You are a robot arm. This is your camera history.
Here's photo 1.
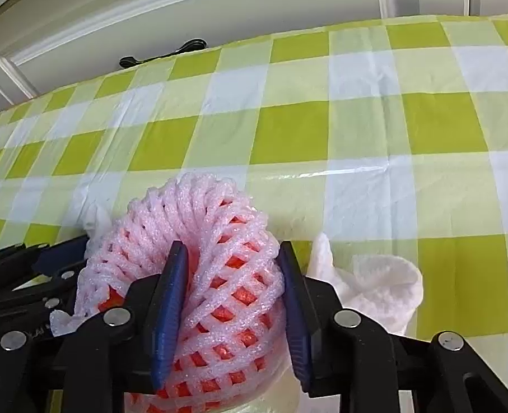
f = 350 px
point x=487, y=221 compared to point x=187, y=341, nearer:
point x=187, y=341
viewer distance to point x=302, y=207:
214 mm
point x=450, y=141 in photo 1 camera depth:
200 mm
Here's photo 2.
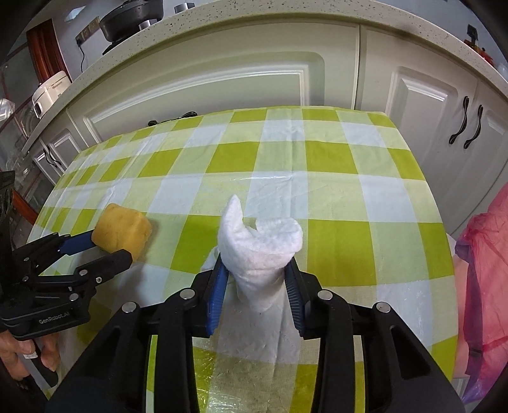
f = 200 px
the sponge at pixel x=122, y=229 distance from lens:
146 mm
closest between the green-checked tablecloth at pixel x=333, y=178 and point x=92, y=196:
the green-checked tablecloth at pixel x=333, y=178
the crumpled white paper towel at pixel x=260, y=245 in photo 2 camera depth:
99 mm
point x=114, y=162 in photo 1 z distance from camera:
296 mm
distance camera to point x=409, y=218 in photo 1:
187 mm
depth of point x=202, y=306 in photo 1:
95 mm
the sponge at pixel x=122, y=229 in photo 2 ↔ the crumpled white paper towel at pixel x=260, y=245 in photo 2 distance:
130 mm
